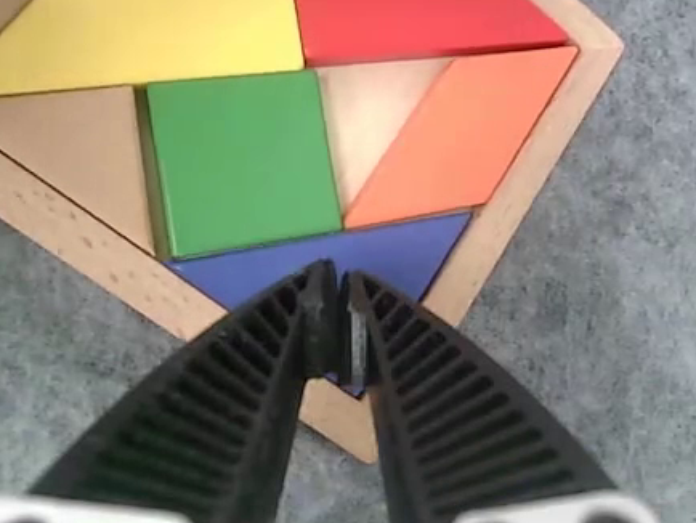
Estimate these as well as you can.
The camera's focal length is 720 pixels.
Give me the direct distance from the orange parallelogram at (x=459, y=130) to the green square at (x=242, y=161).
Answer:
around 51 millimetres
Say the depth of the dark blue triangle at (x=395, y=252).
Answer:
around 161 millimetres
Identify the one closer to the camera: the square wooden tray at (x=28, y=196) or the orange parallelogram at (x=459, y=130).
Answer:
the square wooden tray
